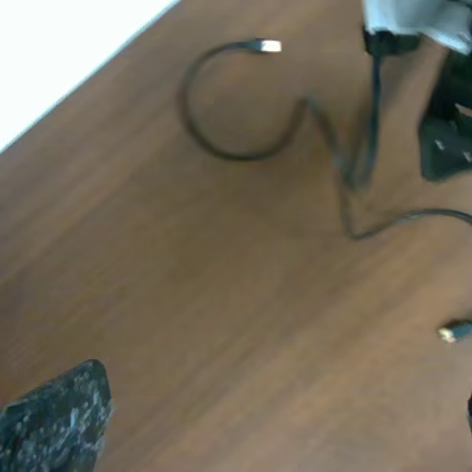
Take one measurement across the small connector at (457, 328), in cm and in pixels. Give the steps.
Actual size ≈ 3.4 cm
Edges: (440, 338), (471, 322)
Size in the image = √((471 − 440)² + (338 − 322)²) = 35 px
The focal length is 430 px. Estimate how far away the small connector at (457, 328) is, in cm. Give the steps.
Depth = focal length × actual size / size in the image = 430 × 3.4 / 35 = 41.8 cm
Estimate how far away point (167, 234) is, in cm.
50.1
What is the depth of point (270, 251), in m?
0.479
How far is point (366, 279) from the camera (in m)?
0.458
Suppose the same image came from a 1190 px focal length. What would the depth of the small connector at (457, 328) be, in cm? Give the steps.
Depth = focal length × actual size / size in the image = 1190 × 3.4 / 35 = 115.6 cm
